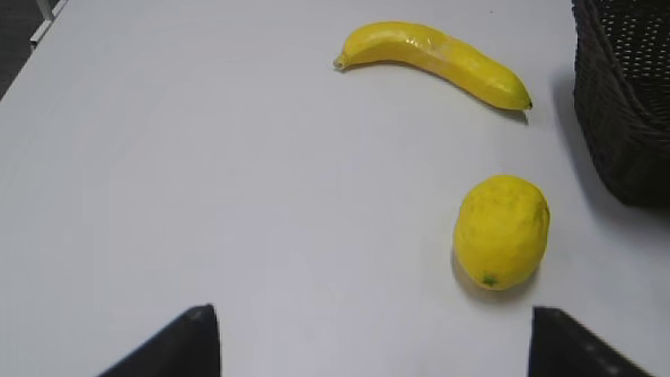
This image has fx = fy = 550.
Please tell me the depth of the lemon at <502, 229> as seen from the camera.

Roughly 36.5 cm

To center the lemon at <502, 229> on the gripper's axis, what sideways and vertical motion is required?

8.9 cm right and 7.8 cm down

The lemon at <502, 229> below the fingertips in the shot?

No

